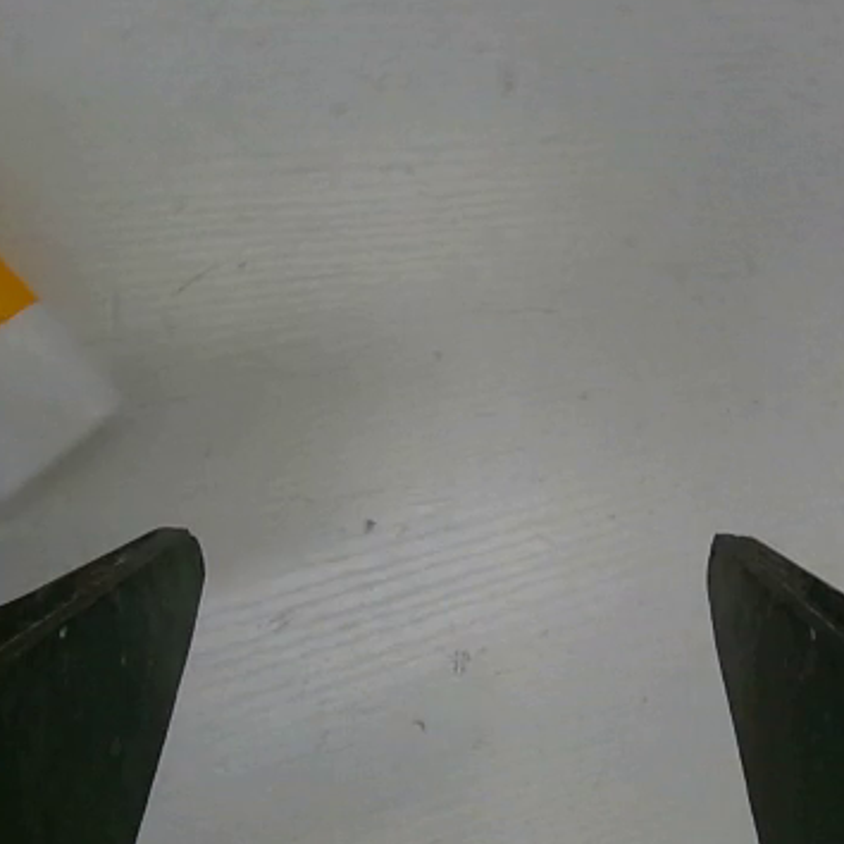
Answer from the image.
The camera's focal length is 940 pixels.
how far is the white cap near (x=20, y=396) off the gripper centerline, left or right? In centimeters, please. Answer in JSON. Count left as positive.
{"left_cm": 8.5}
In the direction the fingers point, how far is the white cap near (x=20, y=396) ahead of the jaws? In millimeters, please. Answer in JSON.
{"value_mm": 41}
